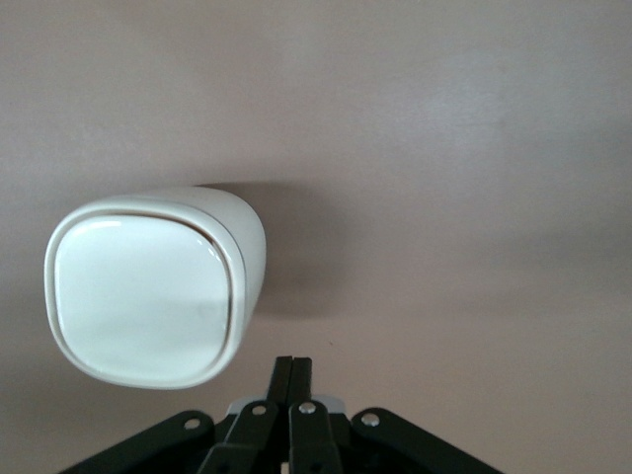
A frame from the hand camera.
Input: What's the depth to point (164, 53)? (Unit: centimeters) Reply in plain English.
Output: From the viewpoint of this photo, point (164, 53) is 34.2 centimeters away.
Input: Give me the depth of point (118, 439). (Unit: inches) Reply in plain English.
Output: Point (118, 439) sits 17.3 inches from the camera.
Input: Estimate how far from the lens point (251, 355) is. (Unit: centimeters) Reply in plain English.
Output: The range from the camera to point (251, 355) is 40.8 centimeters.
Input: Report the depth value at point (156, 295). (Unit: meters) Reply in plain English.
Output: The z-distance from the camera to point (156, 295) is 0.244 meters.
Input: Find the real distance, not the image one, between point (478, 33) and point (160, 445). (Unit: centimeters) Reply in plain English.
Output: Point (478, 33) and point (160, 445) sit about 37.5 centimeters from each other.
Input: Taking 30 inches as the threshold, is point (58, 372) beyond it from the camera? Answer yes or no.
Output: No
